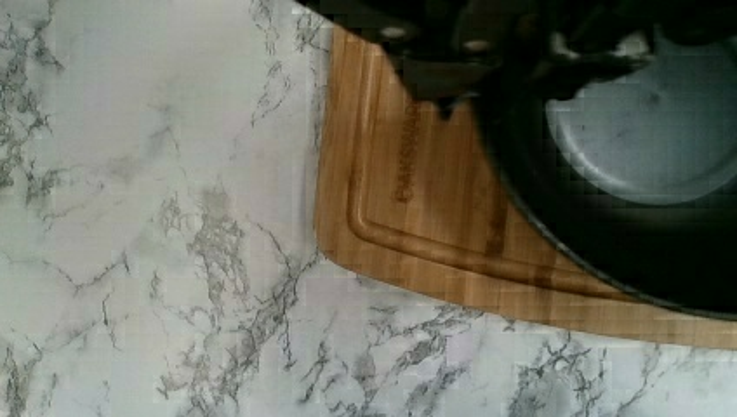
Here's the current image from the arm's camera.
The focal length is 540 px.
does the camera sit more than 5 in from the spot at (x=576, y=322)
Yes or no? yes
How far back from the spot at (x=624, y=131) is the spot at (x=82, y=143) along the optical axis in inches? 2 in
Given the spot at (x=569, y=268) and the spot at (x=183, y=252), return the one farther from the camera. the spot at (x=183, y=252)
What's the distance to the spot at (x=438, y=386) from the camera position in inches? 10 in
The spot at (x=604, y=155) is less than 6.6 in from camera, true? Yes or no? no
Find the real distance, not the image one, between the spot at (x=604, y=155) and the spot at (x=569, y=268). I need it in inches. 2 in
